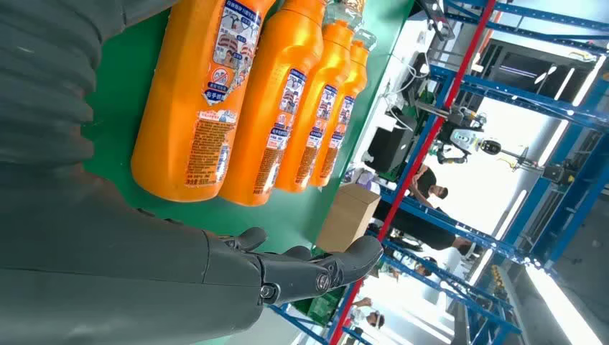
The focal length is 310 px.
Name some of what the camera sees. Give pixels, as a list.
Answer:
- labelled bottle [201,100]

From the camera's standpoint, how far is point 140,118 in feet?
0.878

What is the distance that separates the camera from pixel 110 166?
10.45 inches
